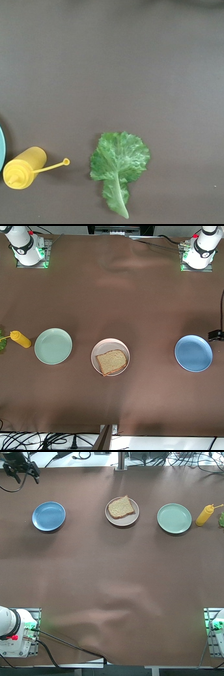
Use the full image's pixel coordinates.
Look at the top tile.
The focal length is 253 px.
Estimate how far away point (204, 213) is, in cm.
54.1
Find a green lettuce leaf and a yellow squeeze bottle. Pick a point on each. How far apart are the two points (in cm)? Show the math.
Green lettuce leaf: pixel (119, 167), depth ≈ 50.6 cm
Yellow squeeze bottle: pixel (24, 171), depth ≈ 38.0 cm
Offset in the image plane ≈ 16.1 cm
Depth offset = 50.6 − 38.0 = 12.6 cm
Distance = √(offset in the image plane² + depth offset²) = √(16.1² + 12.6²) = 20.4 cm
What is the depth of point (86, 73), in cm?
49.8
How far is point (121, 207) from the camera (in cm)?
50.1
